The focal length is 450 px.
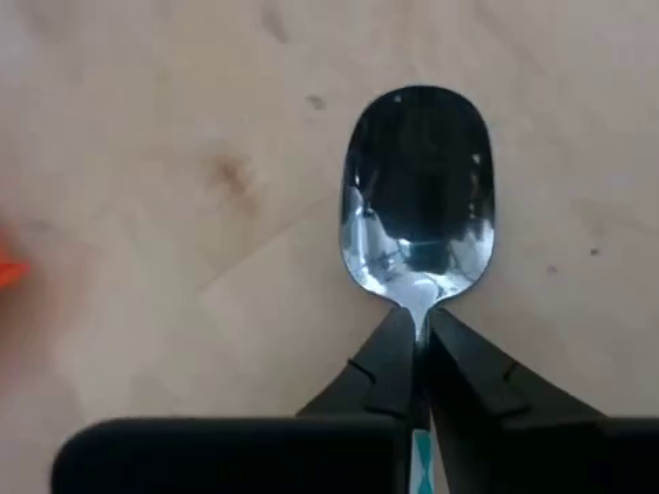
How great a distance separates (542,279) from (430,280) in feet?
0.09

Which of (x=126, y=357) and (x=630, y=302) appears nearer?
(x=630, y=302)

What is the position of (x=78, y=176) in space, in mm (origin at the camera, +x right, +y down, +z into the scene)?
(-76, -21, 142)

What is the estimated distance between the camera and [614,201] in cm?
10.0

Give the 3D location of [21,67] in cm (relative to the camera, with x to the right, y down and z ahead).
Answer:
(-9.8, -5.7, 15.2)

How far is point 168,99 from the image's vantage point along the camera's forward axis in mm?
136

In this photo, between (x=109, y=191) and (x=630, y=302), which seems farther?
(x=109, y=191)

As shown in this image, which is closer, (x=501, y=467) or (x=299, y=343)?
(x=501, y=467)

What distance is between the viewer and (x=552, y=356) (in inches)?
3.97

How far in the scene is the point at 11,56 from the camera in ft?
0.50

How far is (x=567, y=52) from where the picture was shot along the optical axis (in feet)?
0.35

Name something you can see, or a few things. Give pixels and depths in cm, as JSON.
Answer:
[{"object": "bench", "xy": [645, 163], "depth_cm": 9.9}]

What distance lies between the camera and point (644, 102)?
0.10 meters

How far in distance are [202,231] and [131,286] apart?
27 mm

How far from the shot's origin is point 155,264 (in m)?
0.13

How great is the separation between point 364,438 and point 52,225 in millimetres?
141

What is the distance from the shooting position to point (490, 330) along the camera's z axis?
105 millimetres
